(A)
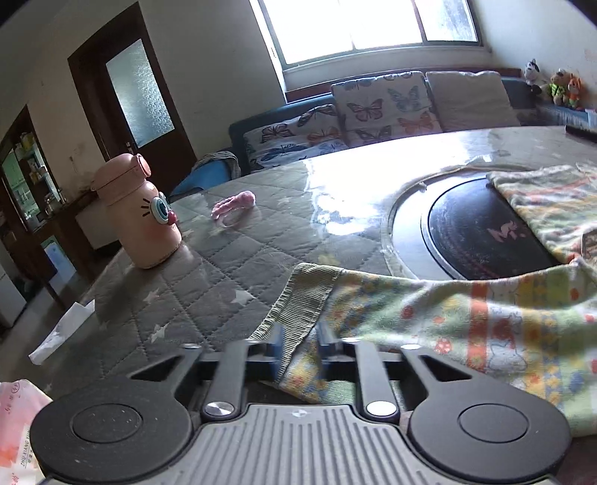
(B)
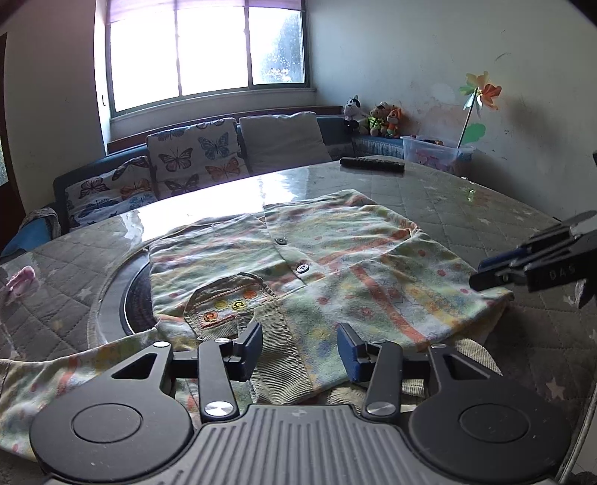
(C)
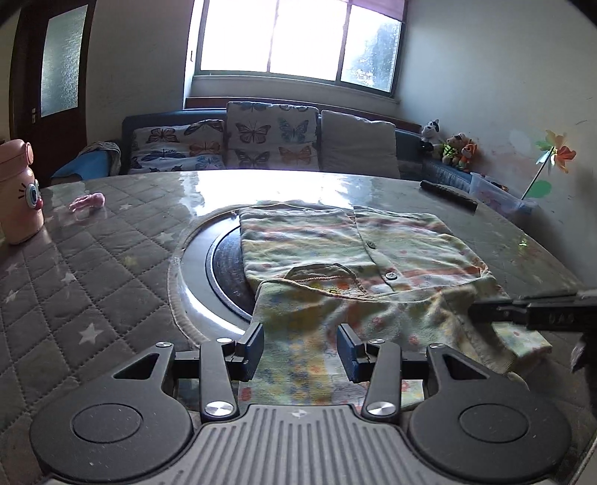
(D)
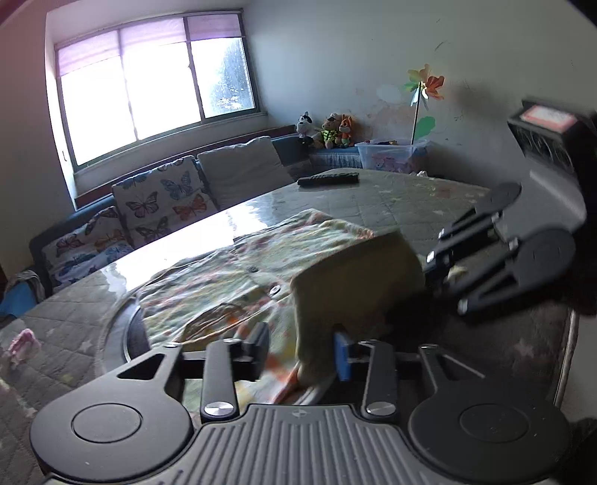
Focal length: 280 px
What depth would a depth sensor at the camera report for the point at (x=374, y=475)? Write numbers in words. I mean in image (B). Four centimetres.
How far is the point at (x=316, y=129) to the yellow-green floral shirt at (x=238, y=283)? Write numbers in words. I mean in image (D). Two hundred twenty-seven centimetres.
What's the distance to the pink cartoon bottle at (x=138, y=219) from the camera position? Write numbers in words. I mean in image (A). Thirty centimetres.
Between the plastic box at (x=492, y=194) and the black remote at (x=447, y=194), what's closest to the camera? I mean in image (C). The black remote.
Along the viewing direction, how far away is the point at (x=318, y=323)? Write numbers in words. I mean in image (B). Twenty centimetres.
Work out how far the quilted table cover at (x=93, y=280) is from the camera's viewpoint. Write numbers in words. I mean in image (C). Twenty-three centimetres.
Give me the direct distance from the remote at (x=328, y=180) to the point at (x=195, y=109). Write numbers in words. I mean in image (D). Two hundred forty-four centimetres.
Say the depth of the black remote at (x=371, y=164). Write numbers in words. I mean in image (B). Sixty-four centimetres.
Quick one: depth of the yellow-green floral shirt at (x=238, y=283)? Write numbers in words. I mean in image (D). Thirty-five centimetres.
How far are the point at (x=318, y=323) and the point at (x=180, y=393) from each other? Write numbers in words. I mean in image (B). Eleven centimetres.
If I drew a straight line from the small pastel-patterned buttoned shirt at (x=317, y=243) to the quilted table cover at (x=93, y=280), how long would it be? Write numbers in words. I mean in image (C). Twenty-seven centimetres.
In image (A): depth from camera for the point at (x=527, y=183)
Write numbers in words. Twenty-four centimetres.
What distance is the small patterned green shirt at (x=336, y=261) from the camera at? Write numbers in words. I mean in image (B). Twenty-nine centimetres.
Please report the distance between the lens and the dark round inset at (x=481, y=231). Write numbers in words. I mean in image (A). Twenty-one centimetres.
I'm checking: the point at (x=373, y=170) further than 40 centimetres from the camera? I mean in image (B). Yes.
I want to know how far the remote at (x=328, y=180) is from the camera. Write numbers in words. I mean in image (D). Seventy centimetres.
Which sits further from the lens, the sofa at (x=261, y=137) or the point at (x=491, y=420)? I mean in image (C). The sofa at (x=261, y=137).
